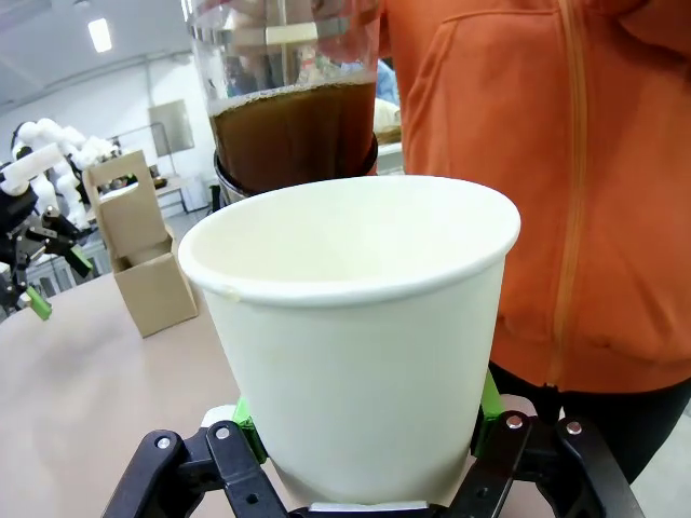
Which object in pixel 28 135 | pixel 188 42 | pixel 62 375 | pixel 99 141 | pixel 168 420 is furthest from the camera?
pixel 188 42

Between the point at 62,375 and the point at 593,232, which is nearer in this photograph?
the point at 593,232

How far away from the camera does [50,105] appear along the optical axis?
449.3 centimetres

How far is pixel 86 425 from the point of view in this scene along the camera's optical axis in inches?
11.96

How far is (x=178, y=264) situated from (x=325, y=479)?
1.351ft

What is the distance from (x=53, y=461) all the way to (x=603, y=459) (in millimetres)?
402

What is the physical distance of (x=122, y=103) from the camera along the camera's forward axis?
510.0 centimetres

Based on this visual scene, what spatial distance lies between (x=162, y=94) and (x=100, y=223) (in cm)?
621.3

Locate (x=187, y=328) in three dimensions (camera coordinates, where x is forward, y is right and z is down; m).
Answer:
(0.458, -0.197, 0.074)

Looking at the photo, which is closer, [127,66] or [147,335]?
[147,335]

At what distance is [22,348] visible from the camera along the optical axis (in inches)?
18.88

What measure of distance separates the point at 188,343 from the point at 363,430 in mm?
396

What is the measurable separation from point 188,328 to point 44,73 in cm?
563.3

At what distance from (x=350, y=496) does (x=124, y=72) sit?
22.203 ft

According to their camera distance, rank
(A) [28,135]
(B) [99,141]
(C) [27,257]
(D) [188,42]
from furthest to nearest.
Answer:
(D) [188,42]
(B) [99,141]
(A) [28,135]
(C) [27,257]

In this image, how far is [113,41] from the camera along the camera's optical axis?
3652 mm

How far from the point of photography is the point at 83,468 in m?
0.25

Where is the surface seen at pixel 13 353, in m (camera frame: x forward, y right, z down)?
(0.467, -0.545, 0.138)

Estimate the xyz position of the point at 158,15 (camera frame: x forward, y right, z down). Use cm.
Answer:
(337.6, -209.2, -282.4)

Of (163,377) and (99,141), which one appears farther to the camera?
(99,141)

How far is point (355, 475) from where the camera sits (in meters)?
0.09

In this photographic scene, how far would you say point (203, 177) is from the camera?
572.5 centimetres

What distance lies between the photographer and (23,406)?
13.28 inches
